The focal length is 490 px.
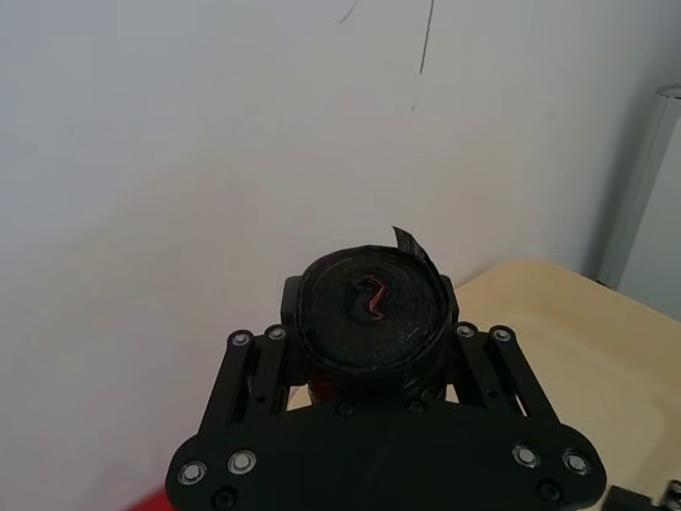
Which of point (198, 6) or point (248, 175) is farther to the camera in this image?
point (248, 175)

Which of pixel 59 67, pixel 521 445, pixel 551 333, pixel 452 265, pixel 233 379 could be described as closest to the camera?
pixel 521 445

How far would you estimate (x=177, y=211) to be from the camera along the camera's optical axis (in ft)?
0.92

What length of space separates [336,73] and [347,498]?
0.904 feet

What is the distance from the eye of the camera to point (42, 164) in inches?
8.94

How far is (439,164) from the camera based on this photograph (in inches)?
16.45

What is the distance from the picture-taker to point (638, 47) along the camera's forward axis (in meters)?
0.58

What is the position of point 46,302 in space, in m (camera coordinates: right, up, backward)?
(-0.150, -0.024, -0.250)

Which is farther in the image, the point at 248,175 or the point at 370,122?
the point at 370,122

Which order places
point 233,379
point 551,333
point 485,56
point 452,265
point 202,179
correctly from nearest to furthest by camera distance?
point 233,379 < point 202,179 < point 485,56 < point 452,265 < point 551,333

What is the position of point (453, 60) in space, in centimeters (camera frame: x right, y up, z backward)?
(9.0, 15.4, -38.0)

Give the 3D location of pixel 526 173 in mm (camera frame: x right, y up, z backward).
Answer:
(201, 89, -519)

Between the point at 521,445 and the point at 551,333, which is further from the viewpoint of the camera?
the point at 551,333

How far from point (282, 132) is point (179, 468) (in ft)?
0.78

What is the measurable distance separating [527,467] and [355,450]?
0.04 m

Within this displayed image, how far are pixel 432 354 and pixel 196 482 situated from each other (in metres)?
0.07

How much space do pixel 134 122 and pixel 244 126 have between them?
6.2 cm

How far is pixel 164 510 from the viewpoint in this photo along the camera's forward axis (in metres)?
0.33

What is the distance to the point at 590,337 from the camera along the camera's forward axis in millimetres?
525

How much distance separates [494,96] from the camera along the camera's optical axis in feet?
1.42

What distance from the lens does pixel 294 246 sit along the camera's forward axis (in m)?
0.35

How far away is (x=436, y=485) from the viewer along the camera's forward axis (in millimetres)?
93

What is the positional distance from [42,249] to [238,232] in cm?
10.8
